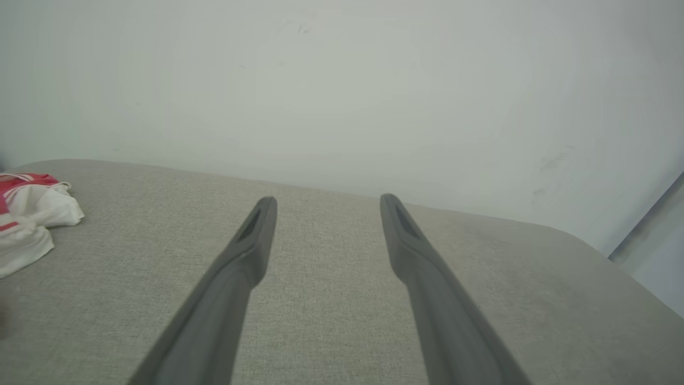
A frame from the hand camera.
sensor-to-point at (x=328, y=326) distance: 237 mm
camera range gap the point at (x=624, y=231) over the point at (x=450, y=303): 858 mm
less depth (the point at (x=279, y=44) vs the point at (x=232, y=327)): the point at (x=232, y=327)
the point at (x=282, y=167) range from camera: 640 mm
the point at (x=335, y=63) depth: 548 mm
